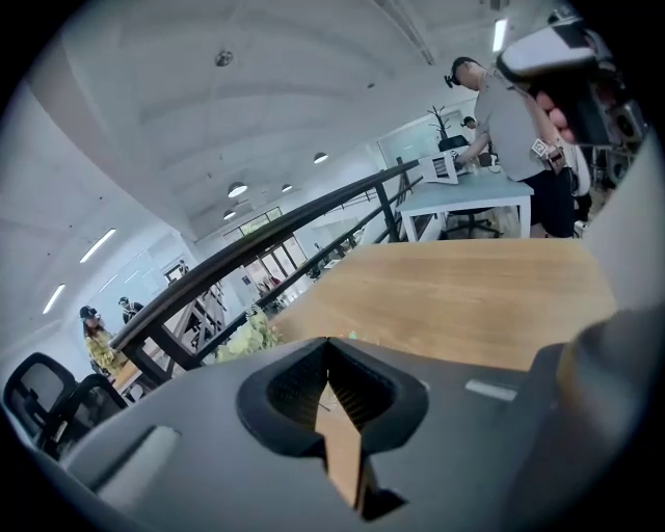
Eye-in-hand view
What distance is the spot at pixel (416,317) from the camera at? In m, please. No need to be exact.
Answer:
~0.27 metres
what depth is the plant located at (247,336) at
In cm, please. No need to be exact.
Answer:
~32 centimetres
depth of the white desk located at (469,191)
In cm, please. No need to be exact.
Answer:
~72 centimetres
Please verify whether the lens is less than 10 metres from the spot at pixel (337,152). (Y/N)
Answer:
Y
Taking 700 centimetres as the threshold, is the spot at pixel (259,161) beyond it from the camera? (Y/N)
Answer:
N
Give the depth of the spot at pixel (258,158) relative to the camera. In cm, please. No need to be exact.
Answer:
~460 centimetres
